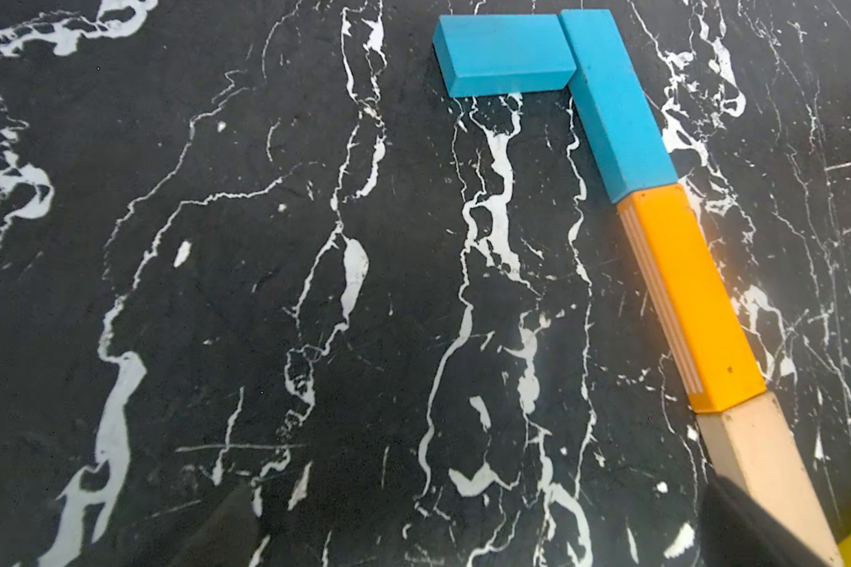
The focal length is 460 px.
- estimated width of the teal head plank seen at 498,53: 3.3 cm
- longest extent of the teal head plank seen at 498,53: 6.2 cm
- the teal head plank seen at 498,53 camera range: 20.0 cm
